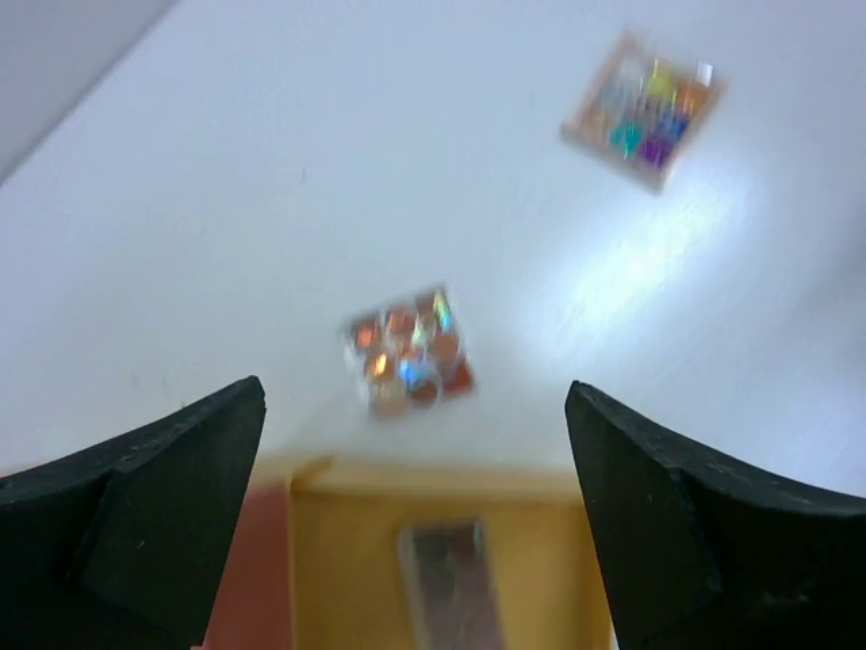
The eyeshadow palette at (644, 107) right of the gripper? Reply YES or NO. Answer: YES
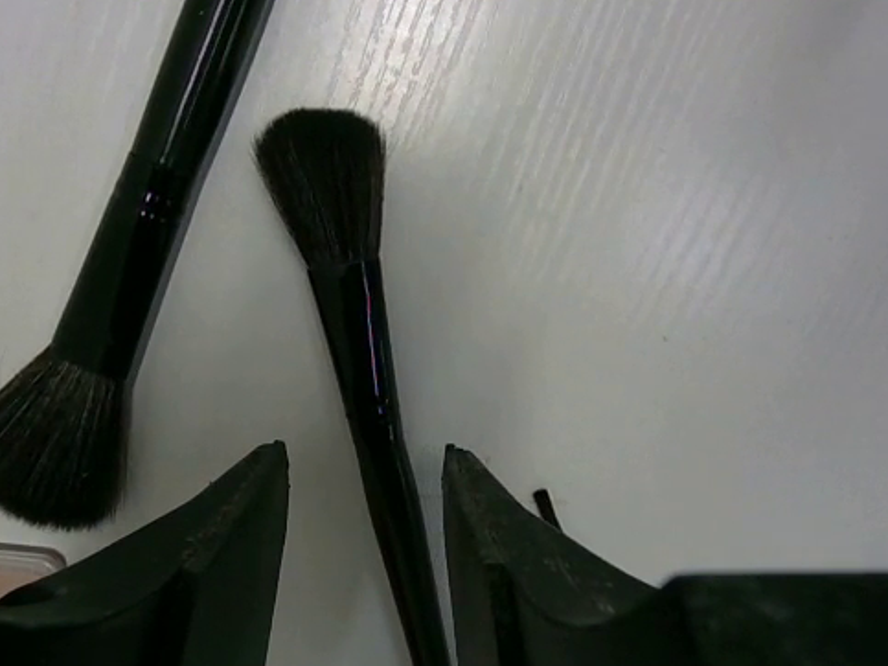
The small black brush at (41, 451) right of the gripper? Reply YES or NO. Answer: NO
